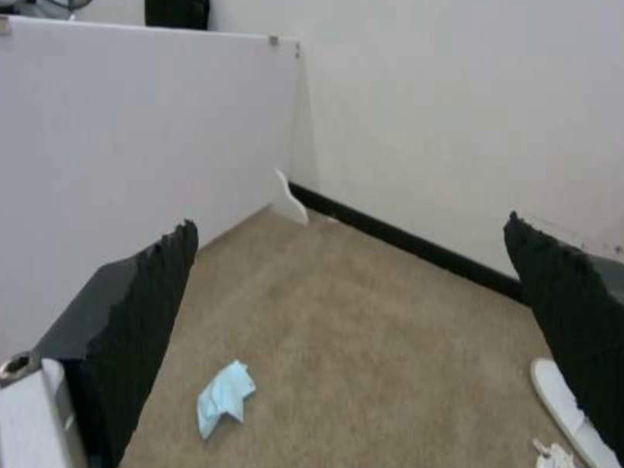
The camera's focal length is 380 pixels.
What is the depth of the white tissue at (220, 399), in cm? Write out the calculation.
True size ≈ 10.6 cm
Edge pixels: (196, 411), (254, 384)
Apparent size = √((254 − 196)² + (411 − 384)²) = 64 px
Depth = focal length × true size ÷ apparent size = 380 × 10.6 ÷ 64 = 62.9 cm
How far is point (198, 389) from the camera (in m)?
0.666
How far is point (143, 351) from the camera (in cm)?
8.6
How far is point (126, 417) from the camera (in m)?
0.077
